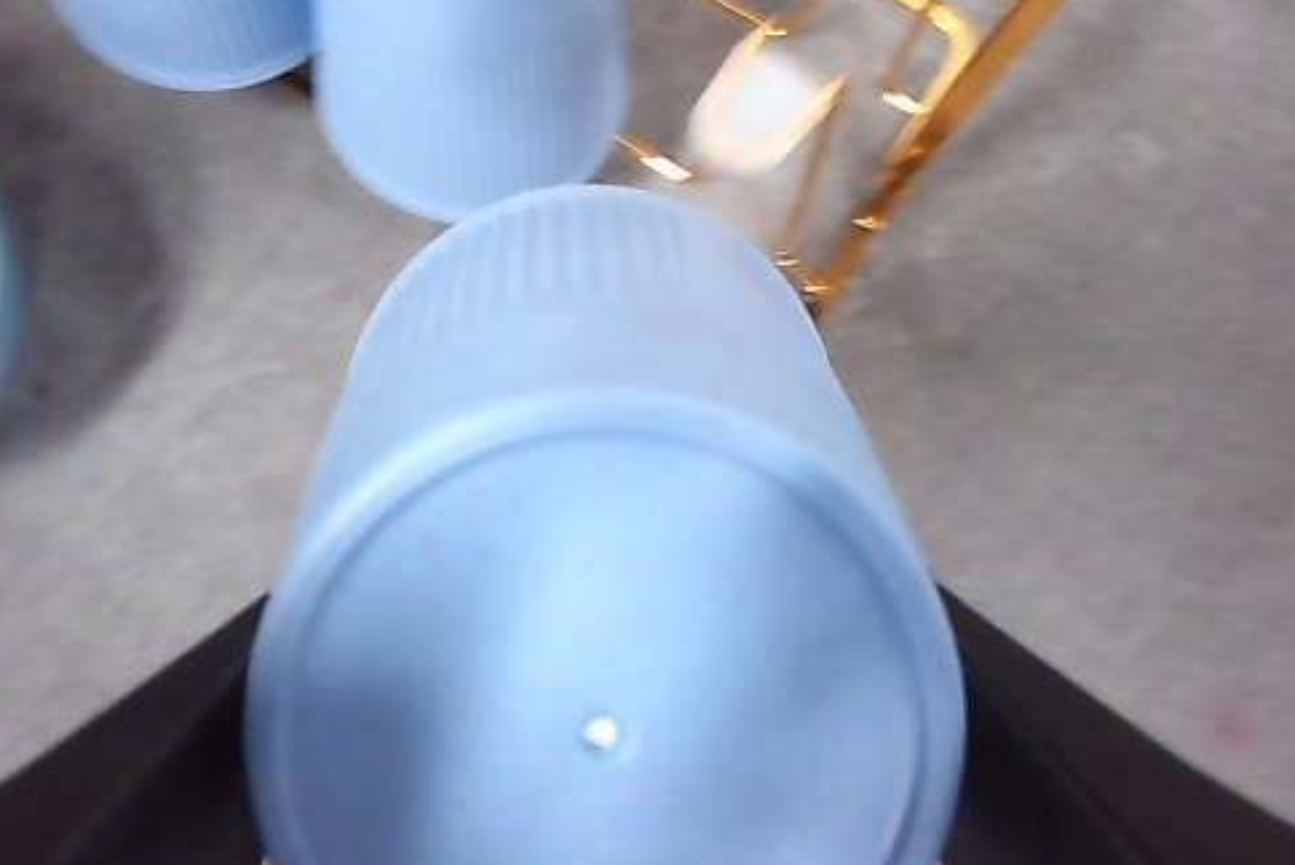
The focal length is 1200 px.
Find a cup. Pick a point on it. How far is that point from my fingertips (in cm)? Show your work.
Where the fingertips would meet: at (603, 631), depth ≈ 12.3 cm
Cup: at (606, 708), depth ≈ 9.1 cm
Forward = object depth − fingertip depth = 9.1 − 12.3 = -3.2 cm
Right of the fingertips ≈ 0.0 cm
Down from the fingertips ≈ -0.2 cm
Distance = √(forward² + right² + down²) = √((-3.2)² + 0.0² + (-0.2)²) = 3.2 cm
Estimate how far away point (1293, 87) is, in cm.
37.0
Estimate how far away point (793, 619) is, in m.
0.090
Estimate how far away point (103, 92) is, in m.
0.371
